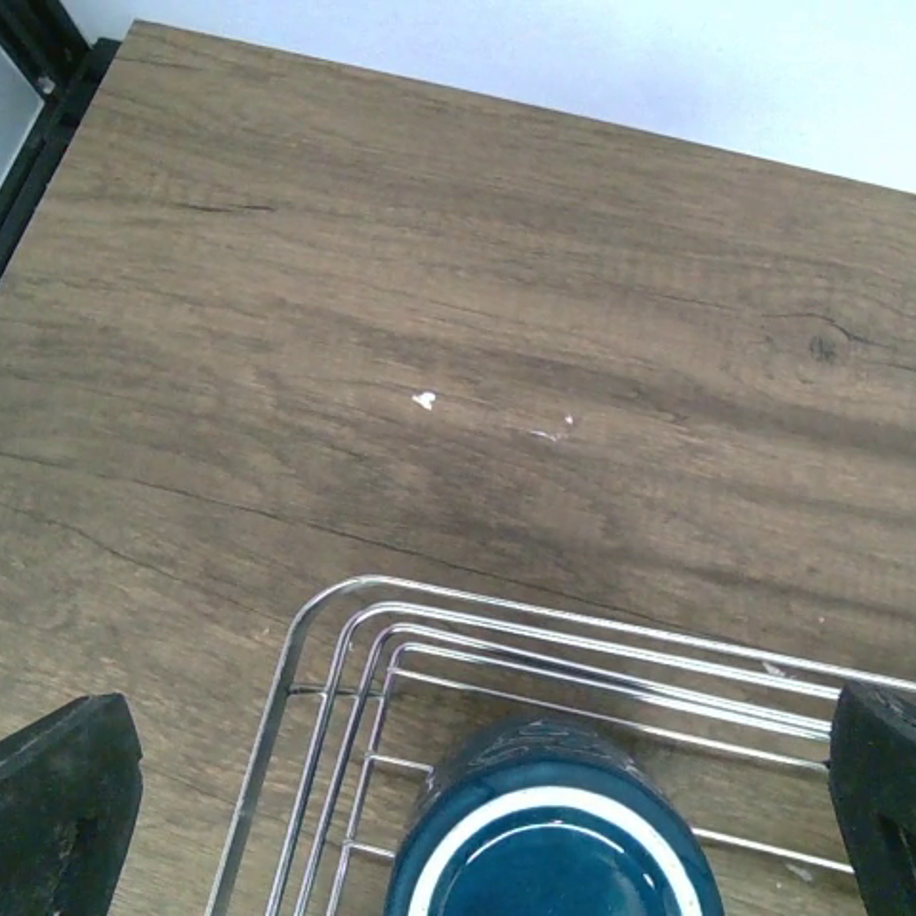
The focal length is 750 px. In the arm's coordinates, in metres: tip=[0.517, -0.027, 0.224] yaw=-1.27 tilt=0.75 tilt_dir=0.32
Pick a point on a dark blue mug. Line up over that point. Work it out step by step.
Dark blue mug: at (541, 819)
Where the gripper would land: (492, 718)
Gap right in the picture ≈ 0.012 m
Gap up in the picture ≈ -0.022 m
Picture right, in the arm's axes = (cos(yaw), sin(yaw)) = (cos(-1.27), sin(-1.27)) = (0.296, -0.955)
Picture up, in the arm's axes = (-sin(yaw), cos(yaw)) = (0.955, 0.296)
Move = gap right × picture right + gap up × picture up = 0.012 × (0.296, -0.955) + (-0.022) × (0.955, 0.296) = (-0.017, -0.018) m
Goal = tip + move = (0.517, -0.027) + (-0.017, -0.018) = (0.500, -0.045) m
Length of the move = √((-0.017)² + (-0.018)²) = 0.025 m
Lined up to begin with (within 0.02 m)? 0.025 ≥ 0.02, so no
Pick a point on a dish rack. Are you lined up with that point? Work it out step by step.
Dish rack: at (392, 666)
Where the gripper would land: (492, 718)
Gap right in the picture ≈ -0.037 m
Gap up in the picture ≈ 0.019 m
Picture right, in the arm's axes = (cos(yaw), sin(yaw)) = (cos(-1.27), sin(-1.27)) = (0.296, -0.955)
Picture up, in the arm's axes = (-sin(yaw), cos(yaw)) = (0.955, 0.296)
Move = gap right × picture right + gap up × picture up = -0.037 × (0.296, -0.955) + 0.019 × (0.955, 0.296) = (0.007, 0.041) m
Goal = tip + move = (0.517, -0.027) + (0.007, 0.041) = (0.524, 0.014) m
Length of the move = √(0.007² + 0.041²) = 0.042 m
Lined up (within 0.02 m)? 0.042 ≥ 0.02, so no
